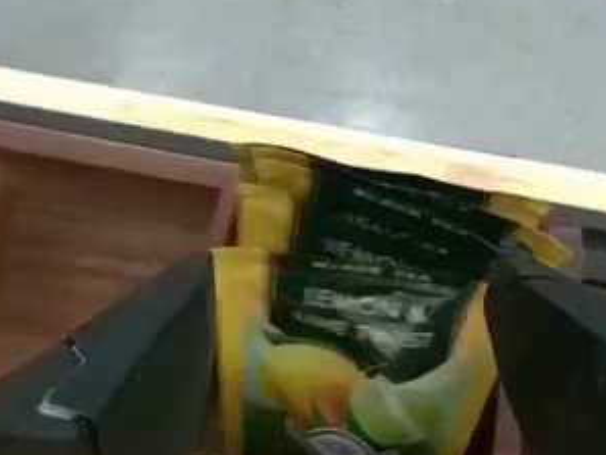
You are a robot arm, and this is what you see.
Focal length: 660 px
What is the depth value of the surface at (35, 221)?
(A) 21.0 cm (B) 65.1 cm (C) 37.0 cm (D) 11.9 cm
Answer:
(A) 21.0 cm
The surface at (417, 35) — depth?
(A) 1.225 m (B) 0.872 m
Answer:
(A) 1.225 m
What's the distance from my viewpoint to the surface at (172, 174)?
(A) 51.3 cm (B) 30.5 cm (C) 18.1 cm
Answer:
(C) 18.1 cm
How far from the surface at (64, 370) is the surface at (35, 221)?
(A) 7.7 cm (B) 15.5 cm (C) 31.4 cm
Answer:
(B) 15.5 cm
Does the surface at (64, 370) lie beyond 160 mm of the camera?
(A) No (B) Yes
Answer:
(A) No
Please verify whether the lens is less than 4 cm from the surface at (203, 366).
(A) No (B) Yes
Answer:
(A) No
